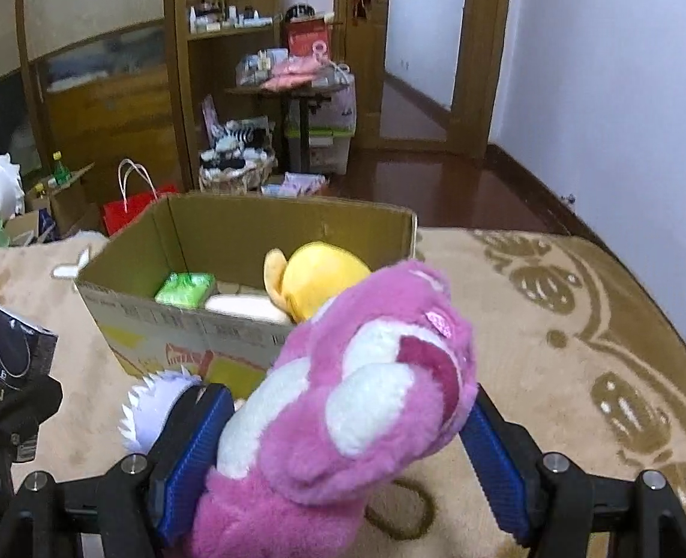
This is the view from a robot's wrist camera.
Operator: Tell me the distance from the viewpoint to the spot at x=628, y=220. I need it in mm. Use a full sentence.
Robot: The z-distance from the camera to the spot at x=628, y=220 is 1052 millimetres.
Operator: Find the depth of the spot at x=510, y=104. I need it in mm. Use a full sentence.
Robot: The spot at x=510, y=104 appears at a camera distance of 1766 millimetres.
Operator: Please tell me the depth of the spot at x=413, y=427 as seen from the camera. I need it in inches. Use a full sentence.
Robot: From the lens, the spot at x=413, y=427 is about 2.5 inches away.
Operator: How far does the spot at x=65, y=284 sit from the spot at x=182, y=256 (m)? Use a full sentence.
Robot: The actual distance between the spot at x=182, y=256 and the spot at x=65, y=284 is close to 0.201 metres.
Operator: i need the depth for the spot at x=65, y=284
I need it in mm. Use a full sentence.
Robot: The camera is separated from the spot at x=65, y=284 by 394 millimetres.
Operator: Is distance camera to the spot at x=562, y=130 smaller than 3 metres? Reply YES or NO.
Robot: YES
